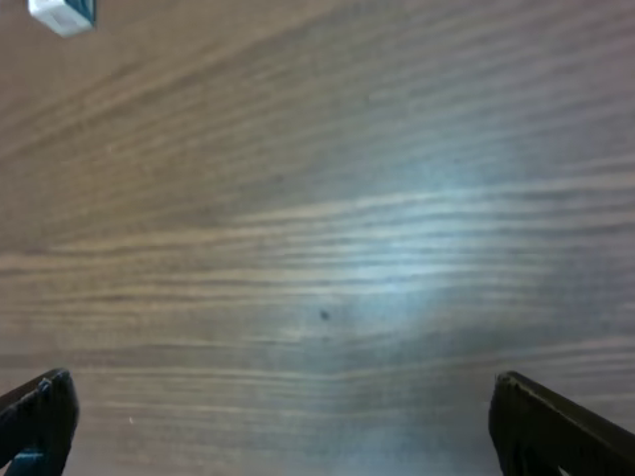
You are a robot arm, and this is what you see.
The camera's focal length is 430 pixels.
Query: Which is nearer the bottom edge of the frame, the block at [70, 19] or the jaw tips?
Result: the jaw tips
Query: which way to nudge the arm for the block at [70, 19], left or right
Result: left
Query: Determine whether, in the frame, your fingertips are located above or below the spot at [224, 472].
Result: above
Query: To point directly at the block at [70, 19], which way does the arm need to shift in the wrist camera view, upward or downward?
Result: up
